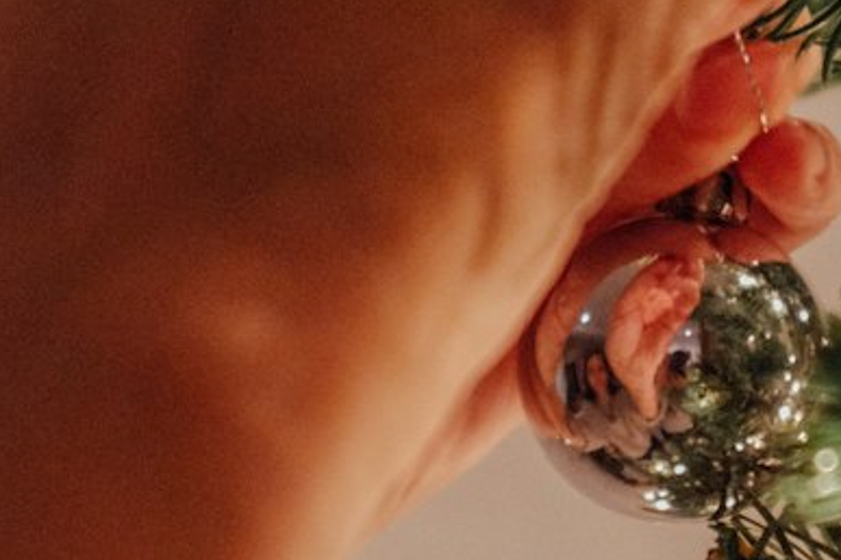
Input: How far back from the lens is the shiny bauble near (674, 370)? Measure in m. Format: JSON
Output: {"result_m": 0.321}
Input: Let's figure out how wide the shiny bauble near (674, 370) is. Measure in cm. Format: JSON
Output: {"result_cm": 3.2}
